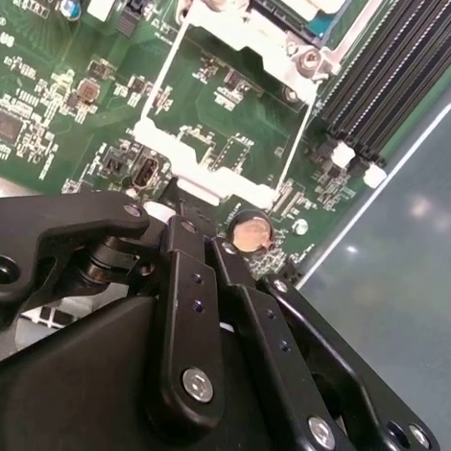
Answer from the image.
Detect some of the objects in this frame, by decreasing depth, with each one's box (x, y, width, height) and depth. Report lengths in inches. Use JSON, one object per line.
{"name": "black plastic connector", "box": [278, 258, 25, 27], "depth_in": 8.1}
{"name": "white plastic connector", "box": [364, 163, 23, 26], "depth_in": 6.6}
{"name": "black plastic connector", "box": [347, 155, 22, 23], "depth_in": 6.5}
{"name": "white plastic connector", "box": [331, 141, 25, 28], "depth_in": 6.4}
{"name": "white plastic connector", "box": [133, 118, 142, 91], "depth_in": 5.5}
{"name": "white plastic connector", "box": [143, 201, 34, 23], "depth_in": 5.4}

